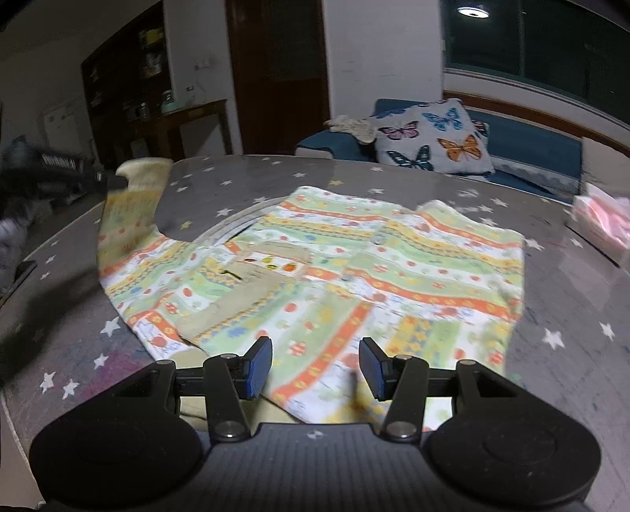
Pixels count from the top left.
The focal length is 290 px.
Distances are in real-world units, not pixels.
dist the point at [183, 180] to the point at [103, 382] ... 0.50 metres
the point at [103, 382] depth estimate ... 0.18 metres
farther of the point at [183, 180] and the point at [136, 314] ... The point at [183, 180]
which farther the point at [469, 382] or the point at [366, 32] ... The point at [366, 32]
